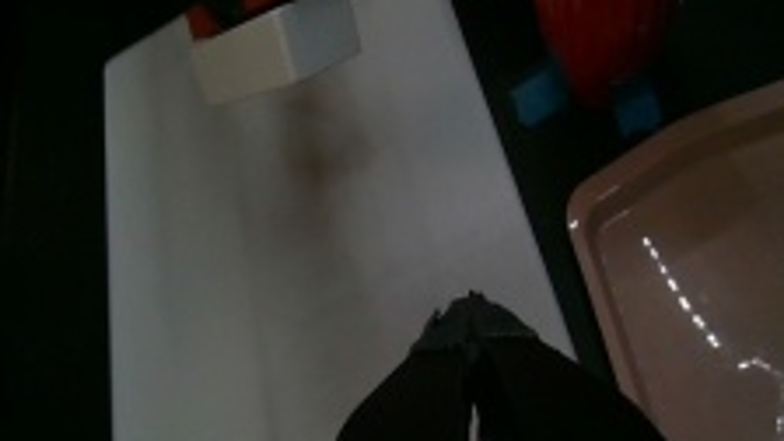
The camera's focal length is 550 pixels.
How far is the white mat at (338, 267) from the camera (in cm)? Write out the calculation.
True size ≈ 26.7 cm
Endpoints: (109, 350), (521, 202)
Size in pixels = √((521 − 109)² + (350 − 202)²) = 438 px
Depth = focal length × true size ÷ size in pixels = 550 × 26.7 ÷ 438 = 33.5 cm
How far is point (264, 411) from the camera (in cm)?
30.3
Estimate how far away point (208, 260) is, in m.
0.35
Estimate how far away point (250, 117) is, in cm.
37.7
